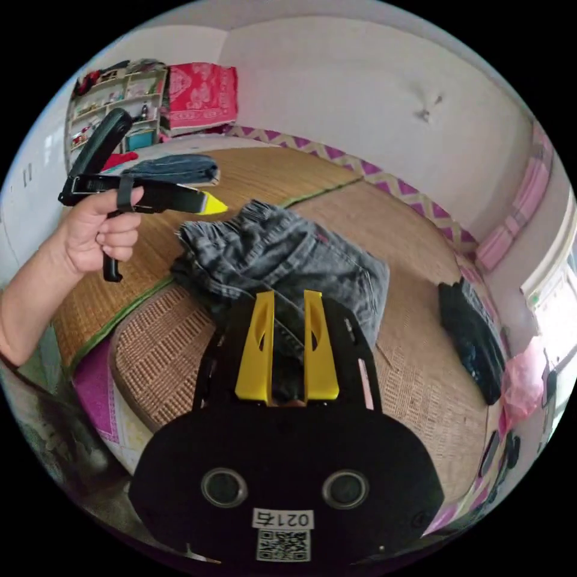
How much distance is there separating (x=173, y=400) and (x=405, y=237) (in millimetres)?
1521

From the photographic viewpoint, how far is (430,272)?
2.866 ft

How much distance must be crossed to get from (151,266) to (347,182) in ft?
6.215

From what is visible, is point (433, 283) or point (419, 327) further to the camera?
point (433, 283)

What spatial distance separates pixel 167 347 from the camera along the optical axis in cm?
33.7

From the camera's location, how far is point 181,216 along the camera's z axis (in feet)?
1.983

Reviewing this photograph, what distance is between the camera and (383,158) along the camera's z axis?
1.767m

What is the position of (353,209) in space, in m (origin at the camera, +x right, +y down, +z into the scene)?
(0.446, -0.597, 1.056)

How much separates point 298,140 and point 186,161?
2.463 metres

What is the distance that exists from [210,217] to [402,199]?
2678 millimetres

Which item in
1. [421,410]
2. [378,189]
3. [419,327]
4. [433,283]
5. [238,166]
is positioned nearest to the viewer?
[421,410]

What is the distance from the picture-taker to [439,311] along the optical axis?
0.665 m

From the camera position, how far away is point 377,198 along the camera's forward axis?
4.920ft

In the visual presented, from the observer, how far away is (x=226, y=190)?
0.814 metres

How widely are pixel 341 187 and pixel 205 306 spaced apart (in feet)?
5.000

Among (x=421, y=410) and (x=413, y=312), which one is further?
(x=413, y=312)

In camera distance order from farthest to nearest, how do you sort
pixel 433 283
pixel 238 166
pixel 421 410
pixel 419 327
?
pixel 238 166, pixel 433 283, pixel 419 327, pixel 421 410

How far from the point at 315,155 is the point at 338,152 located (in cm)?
38.3

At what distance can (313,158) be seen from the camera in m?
2.010

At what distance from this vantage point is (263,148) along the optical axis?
1862 millimetres

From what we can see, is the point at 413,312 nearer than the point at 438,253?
Yes

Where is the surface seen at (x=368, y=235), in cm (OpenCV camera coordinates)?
(45.5, -34.1, 87.9)

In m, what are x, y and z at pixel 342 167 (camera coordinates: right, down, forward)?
(0.820, -1.947, 2.103)
